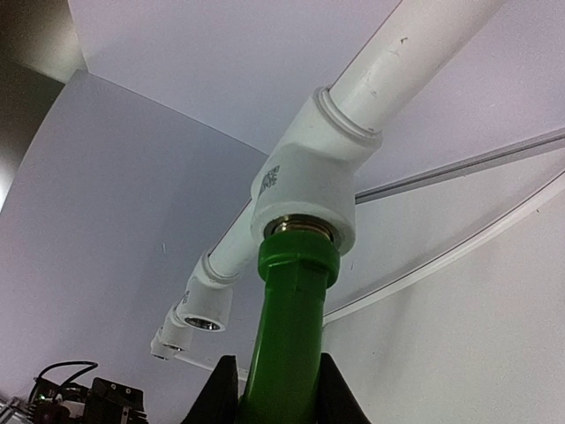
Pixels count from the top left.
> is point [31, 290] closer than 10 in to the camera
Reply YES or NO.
NO
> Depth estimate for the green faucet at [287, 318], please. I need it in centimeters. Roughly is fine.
8 cm
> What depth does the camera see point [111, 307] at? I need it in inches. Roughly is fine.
28 in
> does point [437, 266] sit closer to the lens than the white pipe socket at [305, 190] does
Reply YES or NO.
NO
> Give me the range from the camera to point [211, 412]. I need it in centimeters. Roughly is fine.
6 cm
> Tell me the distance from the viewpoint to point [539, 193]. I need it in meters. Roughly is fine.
0.33 m
